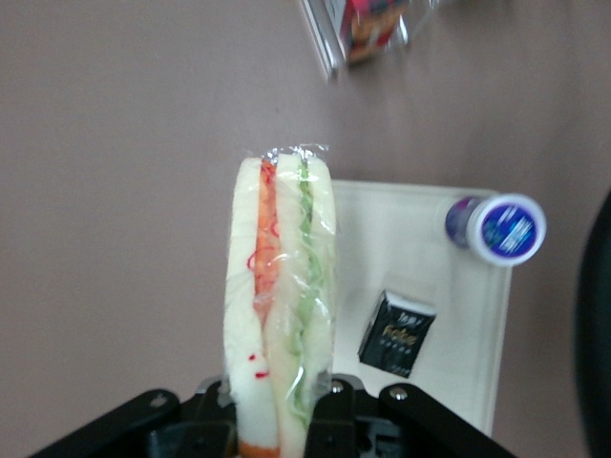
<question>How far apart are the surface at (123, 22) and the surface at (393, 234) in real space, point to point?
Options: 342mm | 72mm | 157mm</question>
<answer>342mm</answer>
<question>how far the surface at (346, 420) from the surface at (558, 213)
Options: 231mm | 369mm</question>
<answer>369mm</answer>
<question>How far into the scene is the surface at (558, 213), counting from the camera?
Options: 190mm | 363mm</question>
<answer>363mm</answer>
